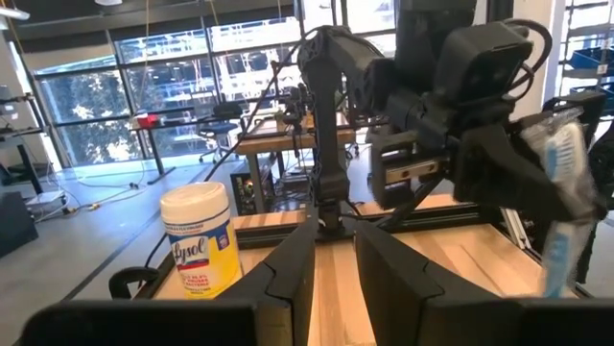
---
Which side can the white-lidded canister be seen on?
left

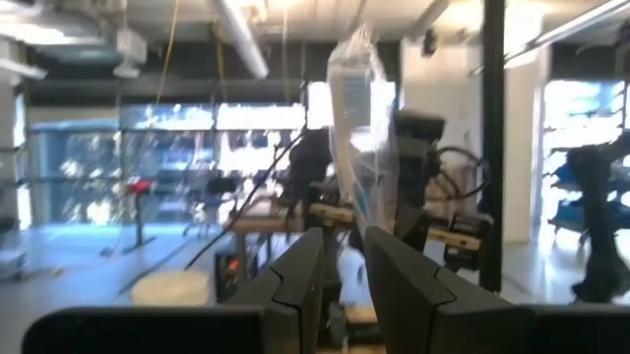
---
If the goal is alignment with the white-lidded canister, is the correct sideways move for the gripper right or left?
left

